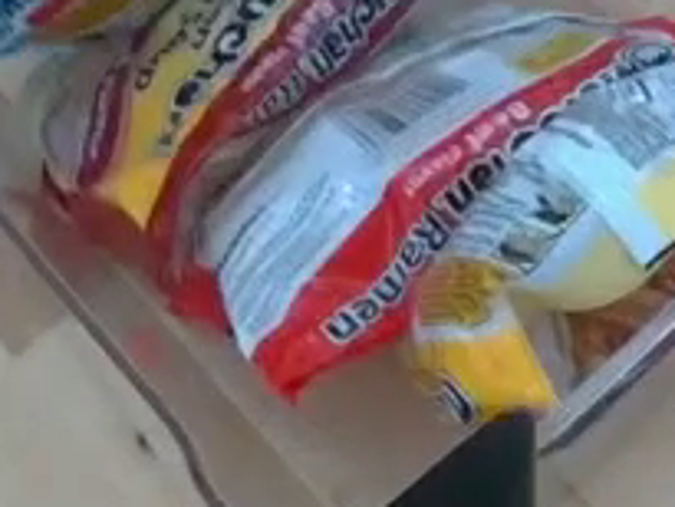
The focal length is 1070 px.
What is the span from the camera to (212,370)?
327 millimetres

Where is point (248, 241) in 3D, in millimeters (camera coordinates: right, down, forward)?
(-19, -2, 254)

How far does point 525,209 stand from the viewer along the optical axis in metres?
0.202

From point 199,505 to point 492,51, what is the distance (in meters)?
0.149

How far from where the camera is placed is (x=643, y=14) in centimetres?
34.8

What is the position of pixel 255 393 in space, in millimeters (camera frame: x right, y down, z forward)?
(-22, 41, 320)

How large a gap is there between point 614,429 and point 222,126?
132 mm

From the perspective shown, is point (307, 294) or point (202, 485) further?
point (202, 485)

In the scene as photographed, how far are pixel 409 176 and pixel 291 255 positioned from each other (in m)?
0.032

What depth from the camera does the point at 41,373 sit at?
1.115ft

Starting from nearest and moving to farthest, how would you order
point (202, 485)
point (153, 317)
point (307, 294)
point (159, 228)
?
point (307, 294) < point (159, 228) < point (202, 485) < point (153, 317)

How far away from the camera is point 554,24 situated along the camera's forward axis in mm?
269

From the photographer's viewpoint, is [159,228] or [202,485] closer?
[159,228]

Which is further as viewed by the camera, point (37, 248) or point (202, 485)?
point (37, 248)

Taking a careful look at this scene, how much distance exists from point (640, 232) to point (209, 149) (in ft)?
0.365

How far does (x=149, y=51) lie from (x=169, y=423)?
0.345 ft

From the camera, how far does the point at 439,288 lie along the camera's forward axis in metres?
0.208

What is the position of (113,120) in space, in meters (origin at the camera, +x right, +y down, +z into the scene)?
(-0.057, -0.035, 0.300)

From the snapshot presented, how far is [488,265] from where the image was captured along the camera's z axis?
196 millimetres

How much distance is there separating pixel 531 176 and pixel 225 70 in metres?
0.096

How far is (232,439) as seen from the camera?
1.037 ft

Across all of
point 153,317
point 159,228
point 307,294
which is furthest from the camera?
point 153,317

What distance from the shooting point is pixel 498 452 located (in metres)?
0.092
